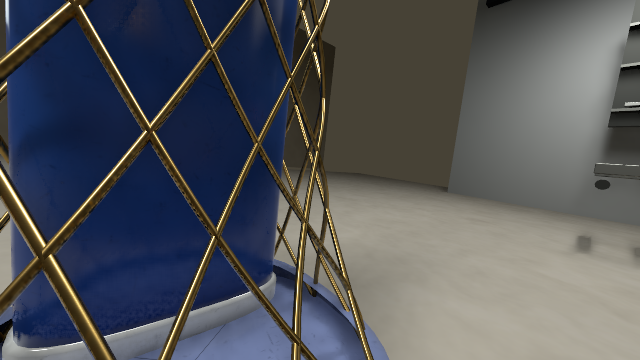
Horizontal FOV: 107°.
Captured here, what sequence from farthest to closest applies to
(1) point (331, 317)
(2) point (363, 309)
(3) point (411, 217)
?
(3) point (411, 217) → (2) point (363, 309) → (1) point (331, 317)

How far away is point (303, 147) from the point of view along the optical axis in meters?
8.25

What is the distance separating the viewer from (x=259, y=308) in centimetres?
40.4

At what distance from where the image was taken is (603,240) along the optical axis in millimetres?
2089

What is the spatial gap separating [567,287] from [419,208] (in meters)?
1.64

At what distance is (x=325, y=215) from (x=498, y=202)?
4.89 m

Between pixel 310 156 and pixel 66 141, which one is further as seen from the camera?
pixel 310 156

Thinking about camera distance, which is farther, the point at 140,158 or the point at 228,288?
the point at 228,288

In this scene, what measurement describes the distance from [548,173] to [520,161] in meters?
0.41

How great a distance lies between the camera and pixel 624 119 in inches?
110.05

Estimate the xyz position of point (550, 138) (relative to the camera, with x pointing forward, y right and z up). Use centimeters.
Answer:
(384.9, 373.1, 67.2)

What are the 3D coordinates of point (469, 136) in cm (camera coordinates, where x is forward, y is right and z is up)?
(473.8, 297.8, 86.7)

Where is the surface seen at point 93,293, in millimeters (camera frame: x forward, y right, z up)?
(265, -252, -126)

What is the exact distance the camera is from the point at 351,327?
38.3 centimetres

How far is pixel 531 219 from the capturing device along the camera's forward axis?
2775 millimetres

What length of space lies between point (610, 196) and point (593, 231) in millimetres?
1620

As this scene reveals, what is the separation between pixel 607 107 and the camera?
340.6cm

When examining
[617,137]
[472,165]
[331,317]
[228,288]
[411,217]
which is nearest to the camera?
[228,288]

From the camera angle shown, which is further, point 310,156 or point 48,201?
point 310,156

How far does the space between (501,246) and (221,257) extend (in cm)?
186.7

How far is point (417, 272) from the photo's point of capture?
1062mm

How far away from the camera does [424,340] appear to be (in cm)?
64.9

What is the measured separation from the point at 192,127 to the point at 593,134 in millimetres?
5306
